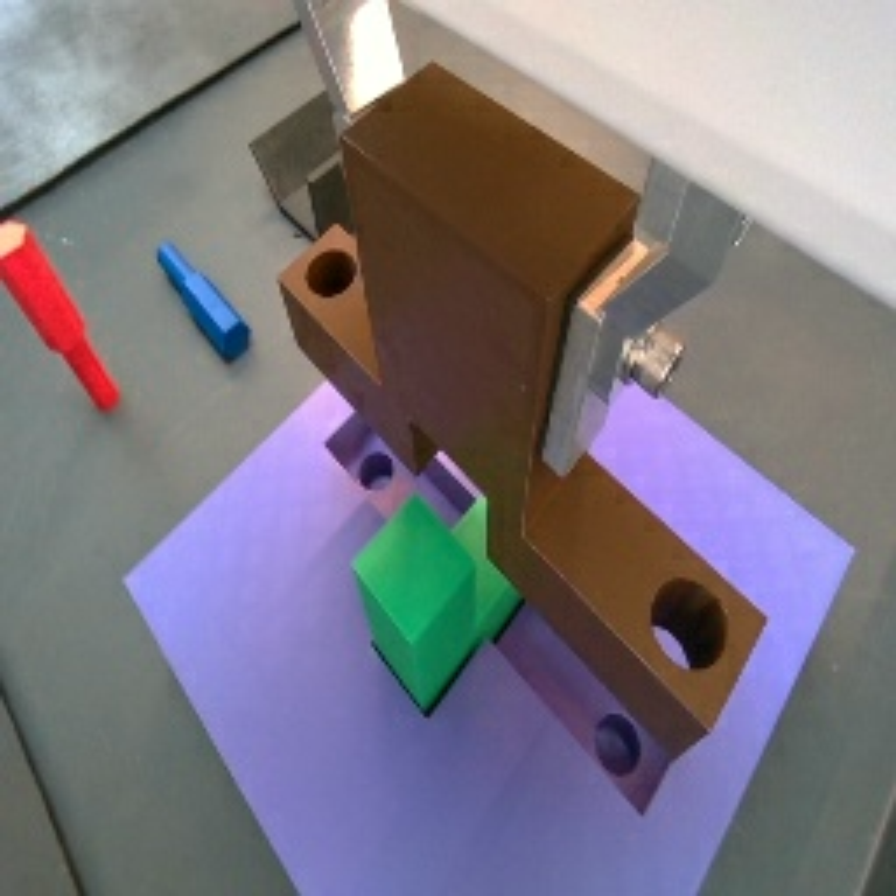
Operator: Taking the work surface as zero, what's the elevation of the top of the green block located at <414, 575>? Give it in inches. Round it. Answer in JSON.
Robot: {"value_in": 4}
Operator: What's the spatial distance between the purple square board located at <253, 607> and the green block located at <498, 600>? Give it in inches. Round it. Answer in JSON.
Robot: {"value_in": 4}
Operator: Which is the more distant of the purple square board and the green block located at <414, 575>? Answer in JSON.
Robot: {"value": "purple square board"}
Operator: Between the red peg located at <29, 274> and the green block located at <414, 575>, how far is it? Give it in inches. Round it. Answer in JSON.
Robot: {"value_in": 10}
